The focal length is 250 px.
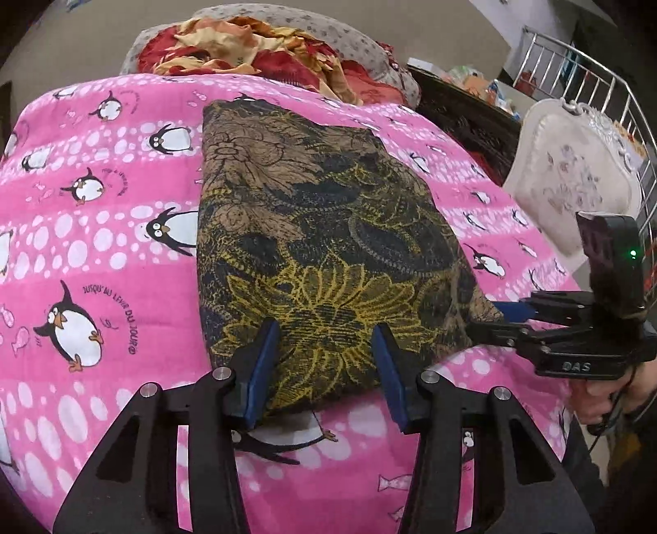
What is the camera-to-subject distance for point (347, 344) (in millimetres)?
123

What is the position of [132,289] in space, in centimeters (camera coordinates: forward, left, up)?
(11.6, 11.2, -1.3)

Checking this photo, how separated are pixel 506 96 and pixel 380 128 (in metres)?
1.92

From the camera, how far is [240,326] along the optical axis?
0.11 m

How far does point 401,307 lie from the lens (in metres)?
0.14

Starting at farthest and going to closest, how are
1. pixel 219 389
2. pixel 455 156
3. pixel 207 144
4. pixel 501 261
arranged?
pixel 455 156 → pixel 501 261 → pixel 207 144 → pixel 219 389

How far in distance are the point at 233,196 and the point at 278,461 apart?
0.482ft

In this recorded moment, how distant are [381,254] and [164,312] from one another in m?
0.13

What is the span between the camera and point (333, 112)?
0.35m

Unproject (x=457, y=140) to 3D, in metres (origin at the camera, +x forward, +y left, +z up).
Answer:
(1.065, -0.692, 0.665)

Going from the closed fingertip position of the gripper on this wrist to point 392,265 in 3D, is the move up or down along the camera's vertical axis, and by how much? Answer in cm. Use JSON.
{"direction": "up", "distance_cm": 3.6}

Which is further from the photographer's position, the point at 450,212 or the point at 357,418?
the point at 450,212

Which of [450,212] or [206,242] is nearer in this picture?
[206,242]

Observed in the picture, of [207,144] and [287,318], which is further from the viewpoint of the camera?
[207,144]

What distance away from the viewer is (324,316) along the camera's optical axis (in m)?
0.13

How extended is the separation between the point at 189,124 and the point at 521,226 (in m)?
0.58

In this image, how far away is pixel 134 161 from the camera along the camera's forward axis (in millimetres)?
182

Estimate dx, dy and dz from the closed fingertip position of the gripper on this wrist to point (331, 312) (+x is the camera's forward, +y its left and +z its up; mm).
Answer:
(-2, -4, 12)

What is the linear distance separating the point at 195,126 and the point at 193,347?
0.826 feet

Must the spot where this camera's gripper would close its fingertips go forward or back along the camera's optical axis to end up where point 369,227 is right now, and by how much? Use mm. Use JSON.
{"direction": "forward", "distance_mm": 37}

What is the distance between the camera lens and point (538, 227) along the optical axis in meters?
0.58

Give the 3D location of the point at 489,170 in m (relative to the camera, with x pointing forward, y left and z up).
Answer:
(0.698, -0.575, 0.340)

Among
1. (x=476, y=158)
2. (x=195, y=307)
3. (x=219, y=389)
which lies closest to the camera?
(x=219, y=389)

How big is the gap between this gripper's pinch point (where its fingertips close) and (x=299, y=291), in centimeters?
2.6

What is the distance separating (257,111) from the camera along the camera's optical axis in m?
0.23

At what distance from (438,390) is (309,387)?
0.06m

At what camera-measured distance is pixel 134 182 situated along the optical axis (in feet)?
0.56
